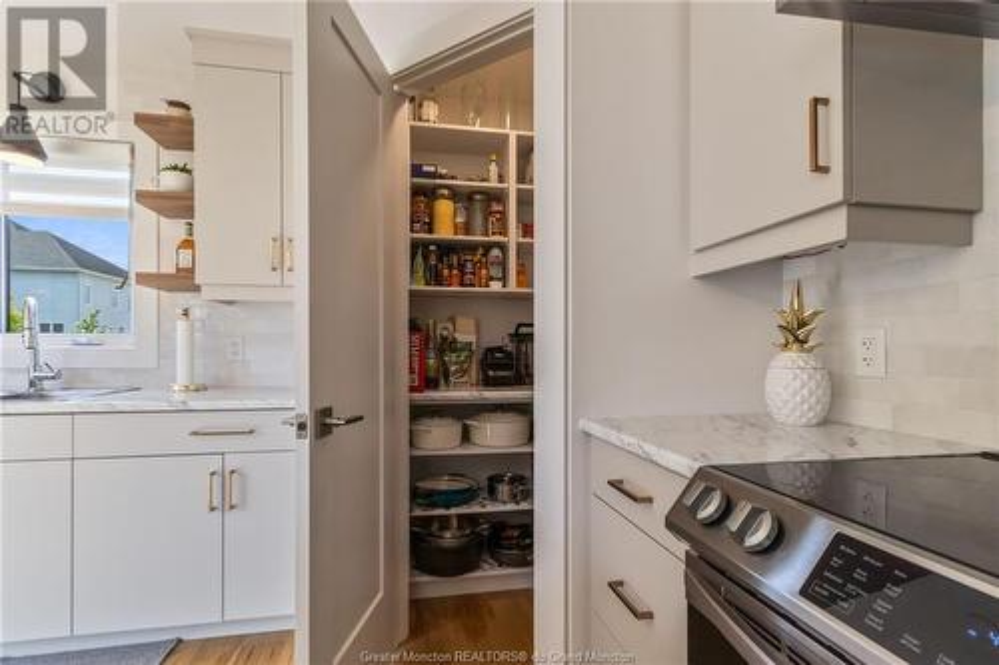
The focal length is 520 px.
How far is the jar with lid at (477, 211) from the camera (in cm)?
249.6
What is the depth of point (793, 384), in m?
1.158
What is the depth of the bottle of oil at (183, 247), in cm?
218.6
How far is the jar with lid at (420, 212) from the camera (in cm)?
237.5
